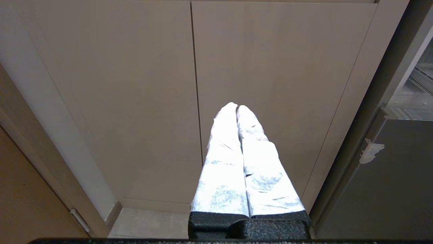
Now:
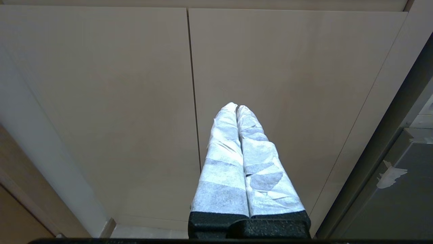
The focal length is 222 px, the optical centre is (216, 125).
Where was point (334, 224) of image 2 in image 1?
[325, 202]
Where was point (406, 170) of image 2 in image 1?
[383, 145]
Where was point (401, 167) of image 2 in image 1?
[379, 142]
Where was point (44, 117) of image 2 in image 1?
[61, 102]
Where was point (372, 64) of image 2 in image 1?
[351, 50]
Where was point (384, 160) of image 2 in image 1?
[365, 138]
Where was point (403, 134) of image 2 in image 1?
[380, 113]
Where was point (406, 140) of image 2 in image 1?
[381, 118]
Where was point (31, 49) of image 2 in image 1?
[53, 39]
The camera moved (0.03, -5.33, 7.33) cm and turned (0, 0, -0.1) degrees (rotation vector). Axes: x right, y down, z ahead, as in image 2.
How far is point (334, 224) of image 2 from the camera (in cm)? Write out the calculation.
In image 1: (325, 202)
Lens distortion: small
Without the rotation = (325, 202) rotated by (0, 0, 0.1) degrees = (325, 202)
Shift in y = 202 - 224 = -22 px
Pixels from centre = 202 - 125 = 77 px
Depth = (focal length × move down - pixels from centre × move ahead) / shift = (222 × (-5.33) - 77 × 7.33) / (-22) = (-1183.26 - 564.41) / (-22) = -1747.67 / (-22) = 79.4 cm
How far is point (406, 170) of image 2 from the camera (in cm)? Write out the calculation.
In image 1: (383, 145)
Lens distortion: small
Without the rotation = (383, 145) rotated by (0, 0, 0.1) degrees = (383, 145)
Shift in y = 145 - 170 = -25 px
Pixels from centre = 145 - 125 = 20 px
Depth = (focal length × move down - pixels from centre × move ahead) / shift = (222 × (-5.33) - 20 × 7.33) / (-25) = (-1183.26 - 146.6) / (-25) = -1329.86 / (-25) = 53.2 cm
